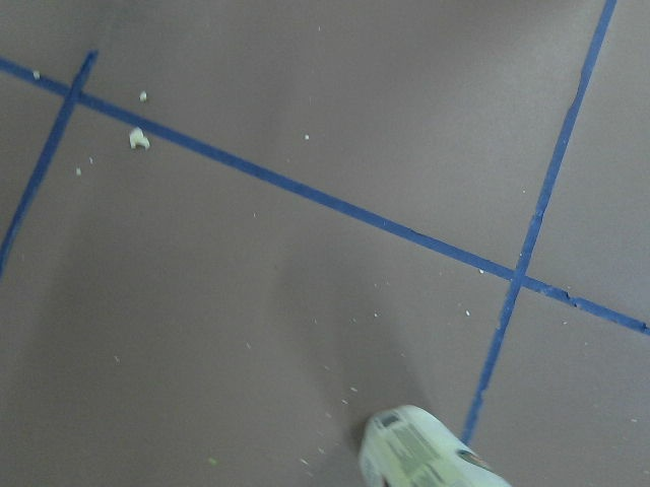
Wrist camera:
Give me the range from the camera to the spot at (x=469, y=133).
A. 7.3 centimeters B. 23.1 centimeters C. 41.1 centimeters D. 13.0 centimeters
C. 41.1 centimeters
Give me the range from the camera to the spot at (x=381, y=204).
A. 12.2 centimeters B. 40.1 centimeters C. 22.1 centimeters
B. 40.1 centimeters
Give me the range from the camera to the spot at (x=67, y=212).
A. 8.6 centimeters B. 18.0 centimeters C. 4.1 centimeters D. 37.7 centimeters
D. 37.7 centimeters
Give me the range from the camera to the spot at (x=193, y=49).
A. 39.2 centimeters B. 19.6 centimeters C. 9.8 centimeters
A. 39.2 centimeters
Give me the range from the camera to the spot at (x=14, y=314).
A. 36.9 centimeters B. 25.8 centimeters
A. 36.9 centimeters
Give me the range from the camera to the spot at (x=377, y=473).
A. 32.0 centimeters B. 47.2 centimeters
A. 32.0 centimeters
